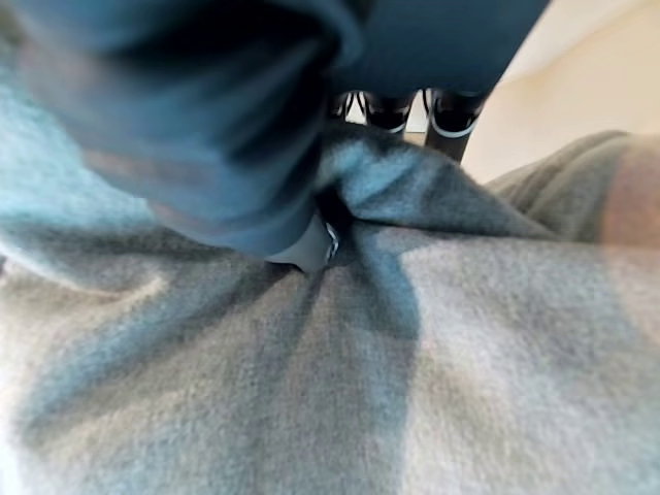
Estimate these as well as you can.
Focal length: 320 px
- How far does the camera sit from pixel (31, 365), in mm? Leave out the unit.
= 88
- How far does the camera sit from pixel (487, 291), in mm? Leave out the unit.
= 95
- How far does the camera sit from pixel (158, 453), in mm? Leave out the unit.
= 86
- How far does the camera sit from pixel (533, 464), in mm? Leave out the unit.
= 80
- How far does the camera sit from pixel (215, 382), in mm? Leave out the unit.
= 93
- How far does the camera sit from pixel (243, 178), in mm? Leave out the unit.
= 62
